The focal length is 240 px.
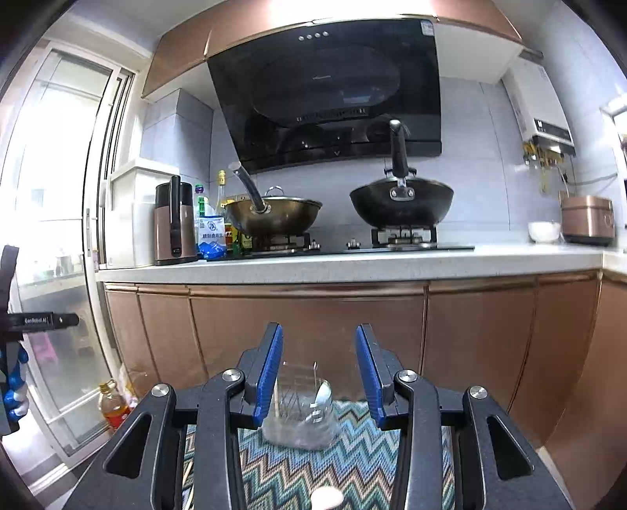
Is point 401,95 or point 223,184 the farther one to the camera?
point 223,184

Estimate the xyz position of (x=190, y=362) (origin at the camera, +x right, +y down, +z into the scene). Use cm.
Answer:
(-38.0, 28.0, 60.3)

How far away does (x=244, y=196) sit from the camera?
109.2 centimetres

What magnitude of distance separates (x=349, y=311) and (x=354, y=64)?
773 millimetres

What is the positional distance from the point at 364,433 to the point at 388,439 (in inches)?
1.96

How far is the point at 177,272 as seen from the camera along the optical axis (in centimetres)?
55.3

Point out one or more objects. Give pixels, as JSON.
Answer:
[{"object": "glass jar", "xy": [301, 408]}]

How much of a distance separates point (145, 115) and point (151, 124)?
117mm

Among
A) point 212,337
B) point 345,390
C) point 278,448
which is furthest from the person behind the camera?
point 212,337

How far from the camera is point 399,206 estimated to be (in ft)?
1.912

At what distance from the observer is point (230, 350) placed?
558 mm

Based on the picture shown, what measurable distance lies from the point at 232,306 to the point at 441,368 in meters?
0.499

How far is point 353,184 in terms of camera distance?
0.993 metres

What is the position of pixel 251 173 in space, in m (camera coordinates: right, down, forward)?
(-0.320, -0.446, 1.056)

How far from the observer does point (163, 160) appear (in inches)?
32.47

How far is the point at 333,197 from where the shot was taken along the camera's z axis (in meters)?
1.021

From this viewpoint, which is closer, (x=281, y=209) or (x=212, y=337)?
(x=212, y=337)

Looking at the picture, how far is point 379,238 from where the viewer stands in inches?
30.14
